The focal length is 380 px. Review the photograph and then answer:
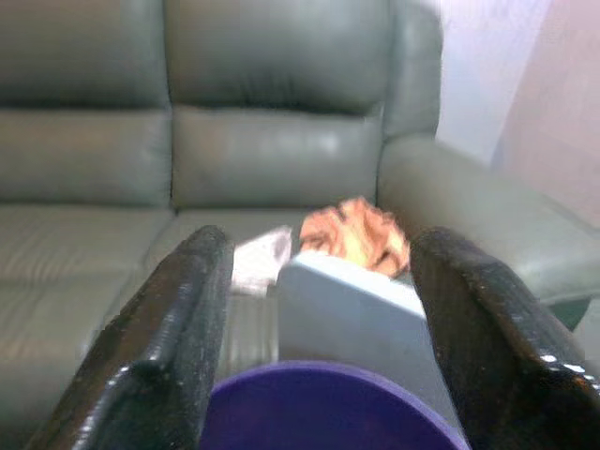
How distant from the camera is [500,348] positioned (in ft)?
0.195

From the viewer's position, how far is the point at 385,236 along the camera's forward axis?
0.771 meters

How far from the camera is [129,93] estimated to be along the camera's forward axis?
0.874 m

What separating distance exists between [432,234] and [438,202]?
0.718 m

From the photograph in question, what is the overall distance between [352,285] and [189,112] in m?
0.679

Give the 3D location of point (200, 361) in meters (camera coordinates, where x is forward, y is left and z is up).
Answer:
(0.069, 0.018, -0.026)

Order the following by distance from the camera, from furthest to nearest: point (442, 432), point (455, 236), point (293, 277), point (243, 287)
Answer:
point (243, 287)
point (293, 277)
point (442, 432)
point (455, 236)

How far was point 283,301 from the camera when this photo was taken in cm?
44.8

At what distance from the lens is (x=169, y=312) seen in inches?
2.44

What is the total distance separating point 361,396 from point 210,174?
0.649 metres

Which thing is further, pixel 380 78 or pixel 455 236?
pixel 380 78

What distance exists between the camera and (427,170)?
2.707 feet

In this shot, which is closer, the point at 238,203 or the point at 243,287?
the point at 243,287

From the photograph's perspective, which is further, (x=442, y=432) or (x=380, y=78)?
(x=380, y=78)

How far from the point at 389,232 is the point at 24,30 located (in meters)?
0.886

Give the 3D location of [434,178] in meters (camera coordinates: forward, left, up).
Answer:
(0.803, -0.285, 0.090)

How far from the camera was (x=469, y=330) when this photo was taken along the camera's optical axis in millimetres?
68

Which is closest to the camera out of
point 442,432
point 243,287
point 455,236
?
point 455,236

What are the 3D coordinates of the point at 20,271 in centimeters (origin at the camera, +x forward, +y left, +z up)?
(68.5, 50.4, -9.0)

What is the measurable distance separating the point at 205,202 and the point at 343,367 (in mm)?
631

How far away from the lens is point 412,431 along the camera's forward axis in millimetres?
324

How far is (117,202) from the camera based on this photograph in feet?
2.922

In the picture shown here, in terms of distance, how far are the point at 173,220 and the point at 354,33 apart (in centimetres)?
58.9
